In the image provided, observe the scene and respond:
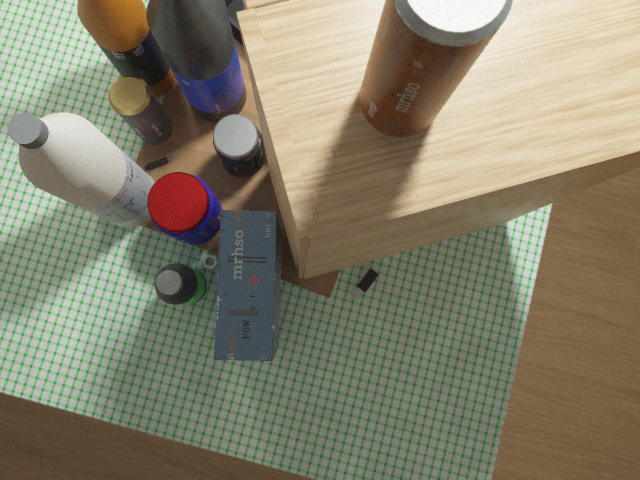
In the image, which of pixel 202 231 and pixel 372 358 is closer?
pixel 202 231

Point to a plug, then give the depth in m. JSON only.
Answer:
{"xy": [365, 284], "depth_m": 0.794}

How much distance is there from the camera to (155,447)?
137.2 cm

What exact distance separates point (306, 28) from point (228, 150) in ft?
1.19

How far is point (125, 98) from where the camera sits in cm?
69.0

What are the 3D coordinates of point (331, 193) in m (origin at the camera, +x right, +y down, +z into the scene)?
(0.007, -0.030, 0.355)

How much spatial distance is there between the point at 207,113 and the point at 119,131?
143 mm

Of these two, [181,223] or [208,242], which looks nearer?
[181,223]

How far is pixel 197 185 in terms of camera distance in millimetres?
696

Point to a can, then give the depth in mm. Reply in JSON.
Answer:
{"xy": [140, 109], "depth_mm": 691}

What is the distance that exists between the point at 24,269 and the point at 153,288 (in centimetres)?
18.7

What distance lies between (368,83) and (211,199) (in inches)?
16.95

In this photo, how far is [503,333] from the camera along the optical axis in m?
0.81

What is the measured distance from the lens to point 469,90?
367 millimetres

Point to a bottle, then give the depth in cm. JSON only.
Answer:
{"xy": [180, 284], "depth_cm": 67.7}

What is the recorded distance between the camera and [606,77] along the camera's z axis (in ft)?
1.22

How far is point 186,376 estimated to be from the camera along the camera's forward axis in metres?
0.78

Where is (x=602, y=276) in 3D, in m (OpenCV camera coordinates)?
(0.757, 0.098, 1.471)

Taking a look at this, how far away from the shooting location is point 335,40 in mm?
368
